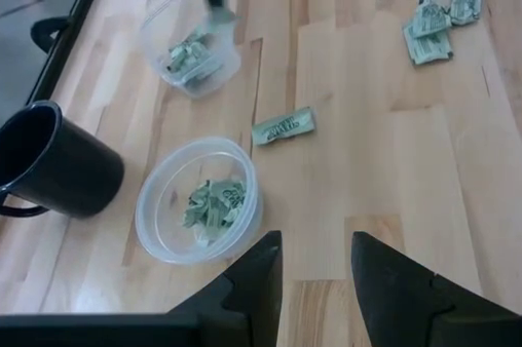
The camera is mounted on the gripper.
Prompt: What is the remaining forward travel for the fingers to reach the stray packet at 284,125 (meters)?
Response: 0.222 meters

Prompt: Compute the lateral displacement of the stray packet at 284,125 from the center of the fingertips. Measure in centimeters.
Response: Left 1.4 centimeters

